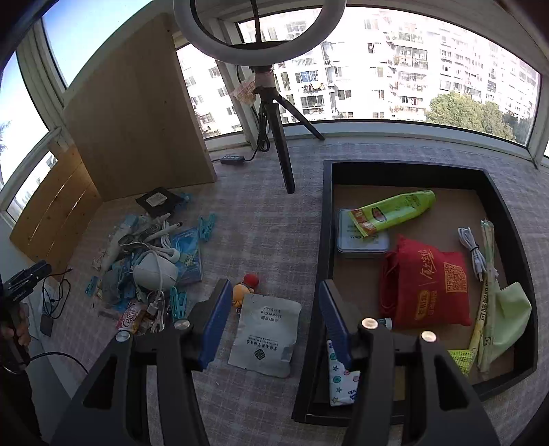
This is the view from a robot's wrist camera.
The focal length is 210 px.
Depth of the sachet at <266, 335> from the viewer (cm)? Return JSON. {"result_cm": 22.2}
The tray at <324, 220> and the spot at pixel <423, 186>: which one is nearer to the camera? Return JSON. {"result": "tray at <324, 220>"}
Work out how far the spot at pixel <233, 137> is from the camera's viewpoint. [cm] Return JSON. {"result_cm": 52.0}
